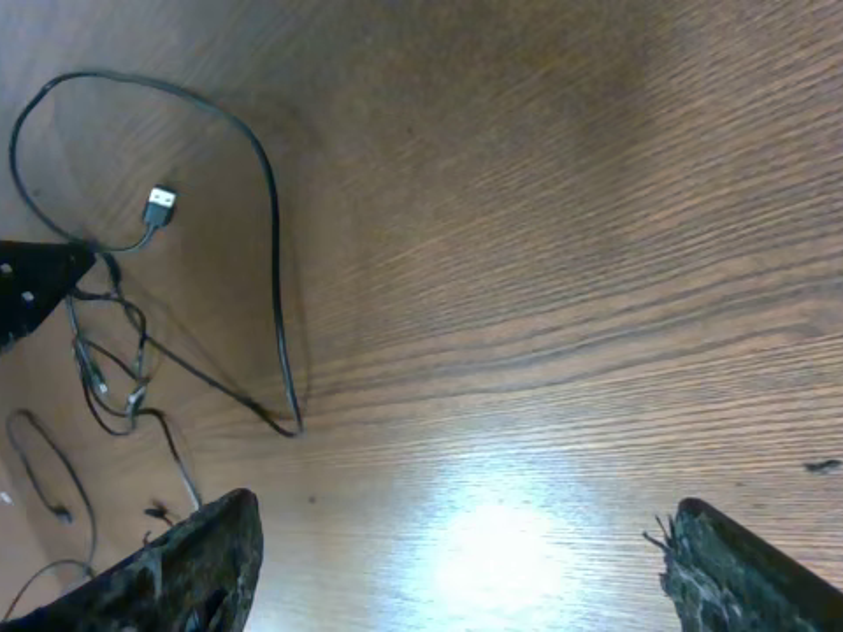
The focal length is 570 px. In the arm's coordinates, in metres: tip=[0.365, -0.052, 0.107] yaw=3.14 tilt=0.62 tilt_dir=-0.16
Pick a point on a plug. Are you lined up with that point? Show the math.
Plug: pixel (162, 199)
Going straight down, the gripper lands at: (680, 324)
Error right in the image ≈ -0.318 m
Error up in the image ≈ 0.014 m
Image right, in the arm's axes = (cos(yaw), sin(yaw)) = (cos(3.14), sin(3.14)) = (-1.000, 0.002)
Image up, in the arm's axes = (-sin(yaw), cos(yaw)) = (-0.002, -1.000)
Move = error right * image right + error up * image up = -0.318 * (-1.000, 0.002) + 0.014 * (-0.002, -1.000) = (0.318, -0.015) m
Goal = tip + move = (0.365, -0.052) + (0.318, -0.015) = (0.683, -0.067) m
Length of the move = sqrt(0.318^2 + (-0.015)^2) = 0.318 m
Lined up (within 0.02 m)? 0.318 >= 0.02, so no
